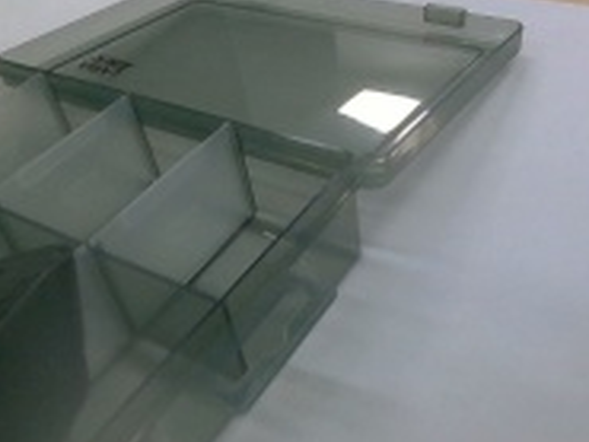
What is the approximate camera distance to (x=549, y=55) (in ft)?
0.994

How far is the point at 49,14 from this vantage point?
0.426 meters

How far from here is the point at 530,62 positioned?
303 mm

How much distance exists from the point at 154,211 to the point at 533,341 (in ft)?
0.386

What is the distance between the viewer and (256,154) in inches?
9.11

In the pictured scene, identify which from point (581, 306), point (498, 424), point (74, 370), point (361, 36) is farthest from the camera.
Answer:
point (361, 36)

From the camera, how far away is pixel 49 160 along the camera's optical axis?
0.236 m

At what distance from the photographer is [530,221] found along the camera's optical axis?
8.99 inches

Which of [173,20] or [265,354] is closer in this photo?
[265,354]

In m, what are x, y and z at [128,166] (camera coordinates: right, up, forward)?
(-0.059, 0.020, 0.256)

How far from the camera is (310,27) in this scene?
0.353 metres

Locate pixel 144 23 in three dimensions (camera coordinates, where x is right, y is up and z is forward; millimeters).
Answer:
(-81, 109, 389)

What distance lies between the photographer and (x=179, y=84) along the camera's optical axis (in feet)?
1.086

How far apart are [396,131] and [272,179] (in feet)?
0.169

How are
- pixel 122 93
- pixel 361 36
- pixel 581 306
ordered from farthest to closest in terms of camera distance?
pixel 361 36 → pixel 122 93 → pixel 581 306

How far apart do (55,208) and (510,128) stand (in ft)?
0.558

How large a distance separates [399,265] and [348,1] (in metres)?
0.197

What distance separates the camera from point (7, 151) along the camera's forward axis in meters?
0.274

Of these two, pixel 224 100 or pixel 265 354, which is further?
pixel 224 100

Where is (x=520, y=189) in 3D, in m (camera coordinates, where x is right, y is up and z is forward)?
(0.081, 0.011, 0.241)

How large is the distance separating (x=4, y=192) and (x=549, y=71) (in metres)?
0.221

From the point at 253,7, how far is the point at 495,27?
135 millimetres

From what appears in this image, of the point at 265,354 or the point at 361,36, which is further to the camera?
the point at 361,36
